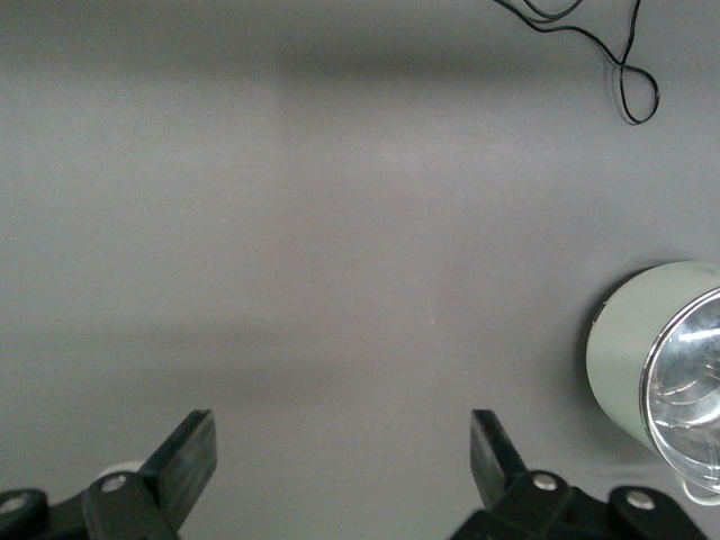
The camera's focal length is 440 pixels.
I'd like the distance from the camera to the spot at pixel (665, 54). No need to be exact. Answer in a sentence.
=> It's 542 millimeters away.
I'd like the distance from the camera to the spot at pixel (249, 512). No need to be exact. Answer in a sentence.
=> It's 622 millimeters away.
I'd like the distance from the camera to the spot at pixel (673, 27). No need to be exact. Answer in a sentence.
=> It's 537 millimeters away.
